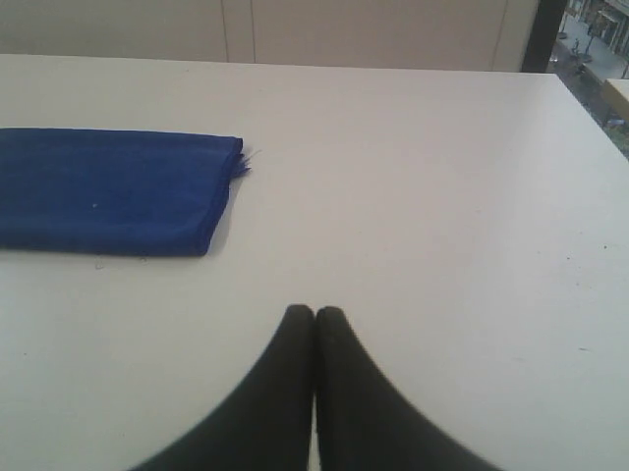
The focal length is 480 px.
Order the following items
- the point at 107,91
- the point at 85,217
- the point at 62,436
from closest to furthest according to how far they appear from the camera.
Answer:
the point at 62,436 < the point at 85,217 < the point at 107,91

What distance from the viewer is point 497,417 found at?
0.27 metres

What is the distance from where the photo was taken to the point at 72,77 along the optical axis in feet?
2.22

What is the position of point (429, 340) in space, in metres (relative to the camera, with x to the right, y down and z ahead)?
(0.074, 0.079, 0.310)

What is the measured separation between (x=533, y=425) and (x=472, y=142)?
326mm

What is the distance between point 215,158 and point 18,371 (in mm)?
243

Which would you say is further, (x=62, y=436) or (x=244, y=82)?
(x=244, y=82)

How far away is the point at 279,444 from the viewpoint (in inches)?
2.52

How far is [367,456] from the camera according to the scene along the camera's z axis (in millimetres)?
61

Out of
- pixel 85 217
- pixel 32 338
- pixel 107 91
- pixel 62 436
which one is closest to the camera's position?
pixel 62 436

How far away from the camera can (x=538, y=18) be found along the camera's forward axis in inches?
36.54

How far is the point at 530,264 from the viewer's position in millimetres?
367

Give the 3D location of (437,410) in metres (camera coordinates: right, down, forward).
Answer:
(0.069, 0.109, 0.271)

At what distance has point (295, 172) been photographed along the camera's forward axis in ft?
1.56

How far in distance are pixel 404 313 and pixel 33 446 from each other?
22.7 centimetres

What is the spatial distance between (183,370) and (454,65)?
2.811 ft

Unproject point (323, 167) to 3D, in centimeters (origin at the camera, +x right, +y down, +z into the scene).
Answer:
(1.0, -4.8, 48.2)

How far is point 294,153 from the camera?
504 millimetres

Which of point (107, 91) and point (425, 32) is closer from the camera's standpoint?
point (107, 91)

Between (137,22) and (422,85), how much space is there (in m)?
0.58

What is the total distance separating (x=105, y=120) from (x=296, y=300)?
36.7 cm

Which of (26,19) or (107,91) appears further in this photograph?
(26,19)

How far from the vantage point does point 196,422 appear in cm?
26.7
